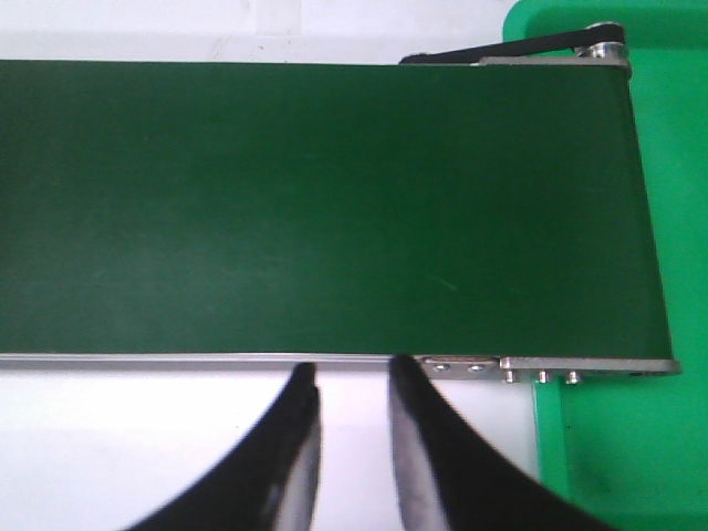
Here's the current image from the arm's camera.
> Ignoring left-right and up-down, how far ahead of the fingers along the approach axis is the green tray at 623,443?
145 mm
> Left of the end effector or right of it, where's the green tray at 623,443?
Right
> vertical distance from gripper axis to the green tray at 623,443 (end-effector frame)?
Down by 129 mm
